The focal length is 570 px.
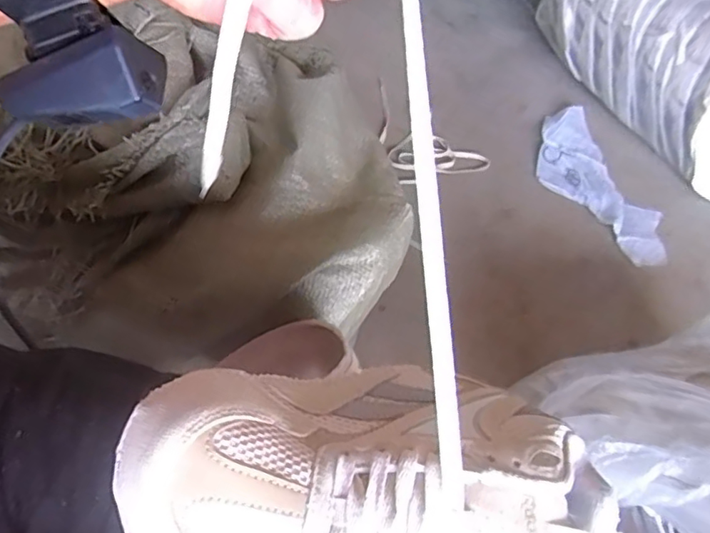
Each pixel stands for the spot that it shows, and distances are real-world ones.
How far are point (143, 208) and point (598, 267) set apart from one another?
613 millimetres

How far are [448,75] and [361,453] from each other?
0.933 meters

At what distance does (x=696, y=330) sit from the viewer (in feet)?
2.233

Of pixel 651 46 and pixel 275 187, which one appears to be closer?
pixel 275 187

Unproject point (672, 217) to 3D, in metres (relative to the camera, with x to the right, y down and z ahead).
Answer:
(0.468, -0.070, 0.885)

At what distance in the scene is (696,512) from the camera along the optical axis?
1.388ft

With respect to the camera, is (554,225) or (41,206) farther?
(554,225)

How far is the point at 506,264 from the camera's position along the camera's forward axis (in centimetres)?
86.0

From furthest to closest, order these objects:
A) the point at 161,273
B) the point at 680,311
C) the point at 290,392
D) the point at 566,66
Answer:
the point at 566,66 → the point at 680,311 → the point at 161,273 → the point at 290,392

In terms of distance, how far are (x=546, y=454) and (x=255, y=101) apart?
54.5 cm

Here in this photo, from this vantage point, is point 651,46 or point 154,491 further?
point 651,46

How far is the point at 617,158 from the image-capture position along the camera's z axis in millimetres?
971

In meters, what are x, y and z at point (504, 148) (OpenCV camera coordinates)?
(0.238, -0.186, 0.947)

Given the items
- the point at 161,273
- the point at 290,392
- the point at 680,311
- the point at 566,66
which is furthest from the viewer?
the point at 566,66

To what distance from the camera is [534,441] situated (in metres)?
0.265

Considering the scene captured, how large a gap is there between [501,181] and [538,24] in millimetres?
346

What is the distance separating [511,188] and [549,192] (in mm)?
56

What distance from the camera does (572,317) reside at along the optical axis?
80.0 cm

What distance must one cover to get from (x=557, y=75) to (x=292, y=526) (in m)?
0.997

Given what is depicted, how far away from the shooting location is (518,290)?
32.90 inches

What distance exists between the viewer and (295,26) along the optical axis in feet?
0.702

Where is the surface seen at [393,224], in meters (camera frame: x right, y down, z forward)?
(0.037, -0.041, 0.574)

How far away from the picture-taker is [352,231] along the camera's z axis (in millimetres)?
571
